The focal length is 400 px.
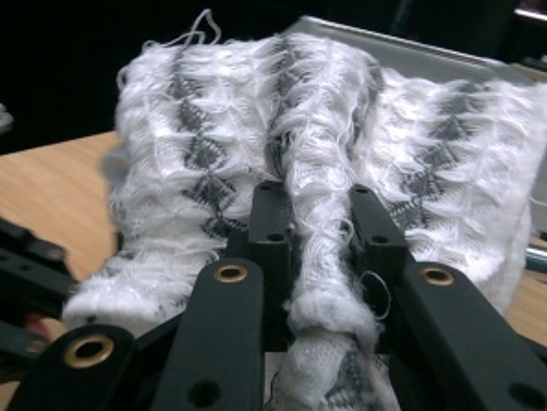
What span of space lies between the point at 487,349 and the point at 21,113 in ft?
4.203

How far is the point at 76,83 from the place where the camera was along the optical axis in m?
1.168

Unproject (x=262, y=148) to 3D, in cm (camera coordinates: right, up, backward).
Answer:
(-0.3, 1.7, -11.6)

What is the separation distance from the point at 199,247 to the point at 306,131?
0.041m

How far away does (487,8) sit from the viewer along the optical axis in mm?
1413

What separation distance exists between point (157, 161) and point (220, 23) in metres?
1.497

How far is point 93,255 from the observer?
0.355 m

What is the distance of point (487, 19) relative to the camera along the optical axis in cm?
141.3

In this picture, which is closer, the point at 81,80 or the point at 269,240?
the point at 269,240

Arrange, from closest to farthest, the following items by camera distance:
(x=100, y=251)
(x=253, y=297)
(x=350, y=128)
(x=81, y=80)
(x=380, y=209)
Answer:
(x=253, y=297) → (x=380, y=209) → (x=350, y=128) → (x=100, y=251) → (x=81, y=80)

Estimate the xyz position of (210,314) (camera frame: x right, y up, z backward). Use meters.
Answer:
(-0.010, -0.017, -0.062)

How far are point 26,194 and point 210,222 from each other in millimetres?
386

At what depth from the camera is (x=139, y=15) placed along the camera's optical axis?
1.220 meters

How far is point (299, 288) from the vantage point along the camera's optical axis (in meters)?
0.081

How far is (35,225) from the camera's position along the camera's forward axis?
1.225 ft

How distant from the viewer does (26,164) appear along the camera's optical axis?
0.459 m

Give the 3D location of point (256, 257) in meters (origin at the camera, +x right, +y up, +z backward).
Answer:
(-0.003, -0.010, -0.080)

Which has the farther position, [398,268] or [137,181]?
[137,181]

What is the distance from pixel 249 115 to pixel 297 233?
0.154ft

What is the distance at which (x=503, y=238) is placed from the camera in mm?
104

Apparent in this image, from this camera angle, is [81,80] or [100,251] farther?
[81,80]

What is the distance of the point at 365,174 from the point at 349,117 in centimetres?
1.8

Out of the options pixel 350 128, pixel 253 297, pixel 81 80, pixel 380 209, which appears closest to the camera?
pixel 253 297
